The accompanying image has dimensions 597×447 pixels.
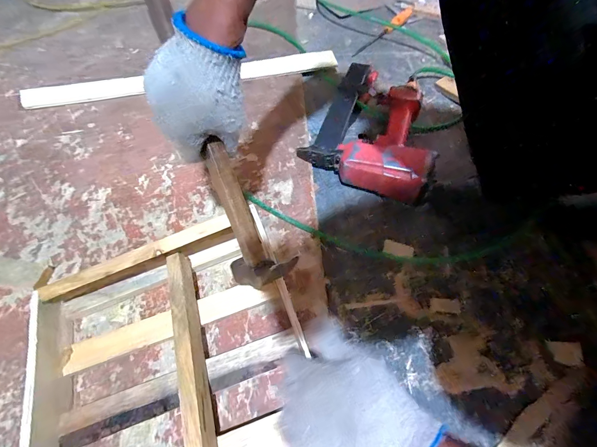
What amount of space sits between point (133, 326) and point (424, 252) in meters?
0.43

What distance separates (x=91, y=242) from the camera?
1.581 feet

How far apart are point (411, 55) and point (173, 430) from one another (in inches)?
34.71

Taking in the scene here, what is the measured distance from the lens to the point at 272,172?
1.790ft

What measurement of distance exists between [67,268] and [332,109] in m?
0.54

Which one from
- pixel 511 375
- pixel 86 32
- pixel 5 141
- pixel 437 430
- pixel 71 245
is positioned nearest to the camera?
pixel 437 430

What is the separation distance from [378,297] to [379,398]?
0.683 feet

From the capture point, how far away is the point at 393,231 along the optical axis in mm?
482

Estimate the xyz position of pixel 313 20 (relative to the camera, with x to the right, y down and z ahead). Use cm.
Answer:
(4.3, -56.4, 82.9)

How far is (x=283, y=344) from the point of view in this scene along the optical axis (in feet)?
1.23

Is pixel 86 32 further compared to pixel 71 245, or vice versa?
pixel 86 32

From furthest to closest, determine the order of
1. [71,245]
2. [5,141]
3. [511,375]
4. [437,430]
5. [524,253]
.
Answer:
[5,141], [71,245], [524,253], [511,375], [437,430]

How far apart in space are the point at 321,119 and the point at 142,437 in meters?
0.59

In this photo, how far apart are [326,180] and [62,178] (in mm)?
492

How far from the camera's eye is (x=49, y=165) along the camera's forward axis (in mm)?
572

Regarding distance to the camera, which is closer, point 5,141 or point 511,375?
point 511,375

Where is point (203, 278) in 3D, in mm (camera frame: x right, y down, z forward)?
(-140, 82, 444)

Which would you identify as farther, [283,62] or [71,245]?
[283,62]

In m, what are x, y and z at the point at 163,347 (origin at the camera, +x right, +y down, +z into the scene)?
(-0.179, 0.166, 0.398)

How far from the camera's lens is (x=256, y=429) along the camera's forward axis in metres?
0.33

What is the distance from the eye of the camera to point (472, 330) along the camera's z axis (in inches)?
16.46

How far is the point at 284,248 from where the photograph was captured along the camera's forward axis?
1.535ft

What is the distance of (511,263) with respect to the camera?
43.7cm
